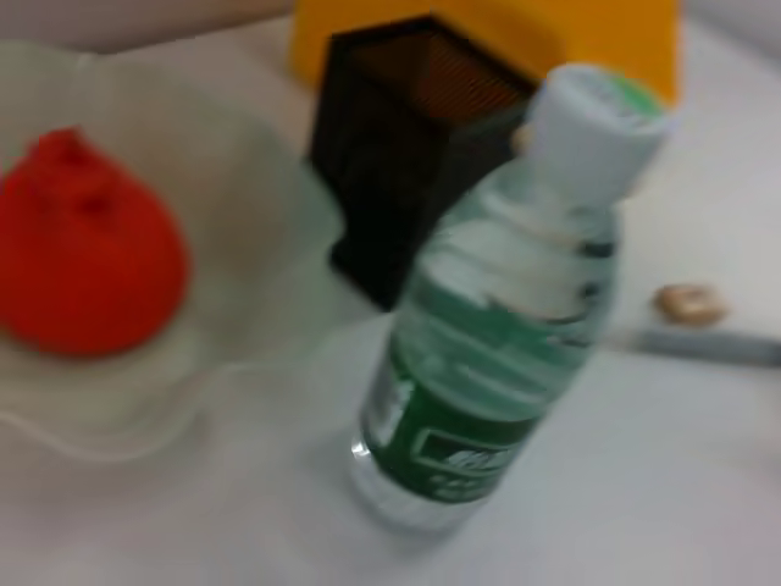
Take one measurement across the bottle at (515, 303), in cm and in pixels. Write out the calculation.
True size ≈ 5.6 cm
Endpoints: (419, 257), (595, 342)
Size in pixels = sqrt((595 - 419)^2 + (342 - 257)^2) = 195 px
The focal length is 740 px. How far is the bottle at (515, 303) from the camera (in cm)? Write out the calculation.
Depth = focal length * true size / size in pixels = 740 * 5.6 / 195 = 21.3 cm
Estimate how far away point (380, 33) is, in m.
0.330
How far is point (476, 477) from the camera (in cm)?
25.3
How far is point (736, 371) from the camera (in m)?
0.397
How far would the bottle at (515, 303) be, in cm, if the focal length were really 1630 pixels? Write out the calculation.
Depth = focal length * true size / size in pixels = 1630 * 5.6 / 195 = 46.8 cm
